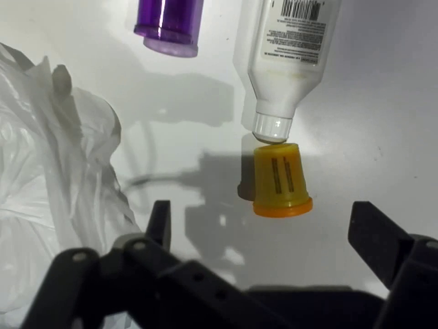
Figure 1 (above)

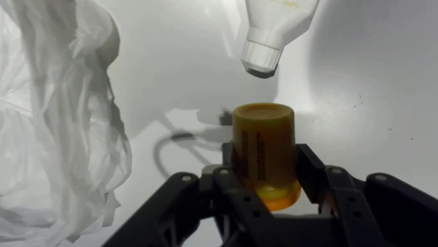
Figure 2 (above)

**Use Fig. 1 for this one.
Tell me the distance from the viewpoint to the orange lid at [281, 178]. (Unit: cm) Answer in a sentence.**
From the lens, the orange lid at [281, 178] is about 28.0cm away.

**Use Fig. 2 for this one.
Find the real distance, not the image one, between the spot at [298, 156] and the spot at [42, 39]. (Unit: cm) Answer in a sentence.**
The spot at [298, 156] and the spot at [42, 39] sit about 19.6cm from each other.

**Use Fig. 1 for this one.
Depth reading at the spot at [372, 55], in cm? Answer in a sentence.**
The distance from the camera to the spot at [372, 55] is 29.1cm.

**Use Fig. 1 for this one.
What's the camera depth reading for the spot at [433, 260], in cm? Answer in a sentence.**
The spot at [433, 260] appears at a camera distance of 11.1cm.

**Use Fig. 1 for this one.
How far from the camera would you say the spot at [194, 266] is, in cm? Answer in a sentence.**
In camera coordinates, the spot at [194, 266] has a depth of 9.6cm.

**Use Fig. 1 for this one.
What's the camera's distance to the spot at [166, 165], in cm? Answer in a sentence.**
The distance from the camera to the spot at [166, 165] is 31.4cm.

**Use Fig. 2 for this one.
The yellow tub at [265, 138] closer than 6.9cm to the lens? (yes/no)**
No

